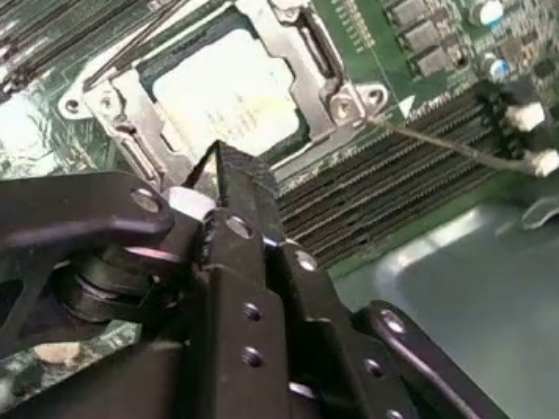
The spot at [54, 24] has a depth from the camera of 20.3 cm.
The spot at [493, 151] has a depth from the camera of 25.2 cm.
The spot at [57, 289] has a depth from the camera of 10.7 cm.
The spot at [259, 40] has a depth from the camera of 21.5 cm.
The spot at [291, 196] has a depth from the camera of 24.6 cm.
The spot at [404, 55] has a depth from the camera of 23.3 cm.
